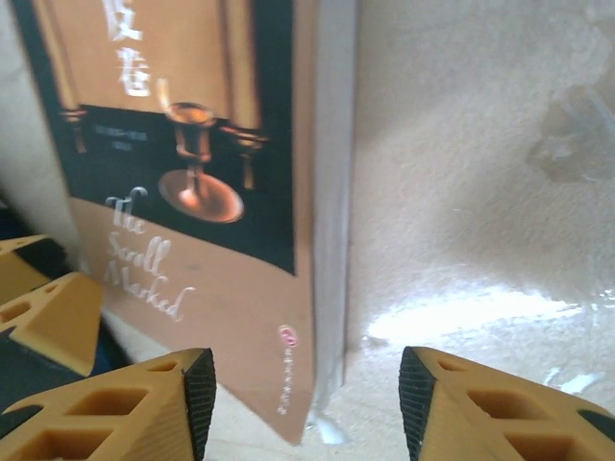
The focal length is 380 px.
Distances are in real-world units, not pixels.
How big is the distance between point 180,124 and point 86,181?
0.226 feet

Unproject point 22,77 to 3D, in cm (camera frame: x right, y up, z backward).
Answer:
(-13.6, 7.2, -17.7)

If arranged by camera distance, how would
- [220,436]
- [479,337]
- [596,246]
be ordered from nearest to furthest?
[596,246], [479,337], [220,436]

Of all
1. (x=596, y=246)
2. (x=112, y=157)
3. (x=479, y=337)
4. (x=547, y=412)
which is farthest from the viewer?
(x=112, y=157)

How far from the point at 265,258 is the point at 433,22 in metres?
0.081

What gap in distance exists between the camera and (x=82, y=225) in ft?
0.579

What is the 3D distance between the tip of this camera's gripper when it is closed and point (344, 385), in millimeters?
65

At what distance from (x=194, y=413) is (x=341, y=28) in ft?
0.314

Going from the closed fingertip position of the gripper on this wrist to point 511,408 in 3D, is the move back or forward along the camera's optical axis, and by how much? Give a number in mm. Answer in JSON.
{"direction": "back", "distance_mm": 22}

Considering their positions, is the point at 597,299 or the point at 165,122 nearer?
the point at 597,299

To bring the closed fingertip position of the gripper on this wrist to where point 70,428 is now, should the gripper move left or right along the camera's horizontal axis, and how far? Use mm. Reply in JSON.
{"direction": "left", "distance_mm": 39}

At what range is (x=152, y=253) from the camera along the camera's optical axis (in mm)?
155

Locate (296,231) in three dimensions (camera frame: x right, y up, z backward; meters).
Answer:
(-0.004, -0.001, -0.112)

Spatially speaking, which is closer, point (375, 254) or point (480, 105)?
point (480, 105)

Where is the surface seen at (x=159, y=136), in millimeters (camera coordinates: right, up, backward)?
(-50, 31, -126)

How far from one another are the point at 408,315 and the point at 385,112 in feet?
0.211

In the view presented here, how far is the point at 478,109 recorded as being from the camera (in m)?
0.089

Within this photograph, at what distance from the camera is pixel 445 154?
0.318ft

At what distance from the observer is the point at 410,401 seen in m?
0.087

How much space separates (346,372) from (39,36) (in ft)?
0.567

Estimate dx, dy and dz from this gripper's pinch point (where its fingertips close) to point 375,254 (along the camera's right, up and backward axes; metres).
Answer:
(0.020, 0.028, -0.026)

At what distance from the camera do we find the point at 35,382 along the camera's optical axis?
121mm

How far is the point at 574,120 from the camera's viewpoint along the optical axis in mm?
81

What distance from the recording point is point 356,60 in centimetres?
9.9

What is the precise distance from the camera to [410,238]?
111 mm

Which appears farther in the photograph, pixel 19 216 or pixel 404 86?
pixel 19 216
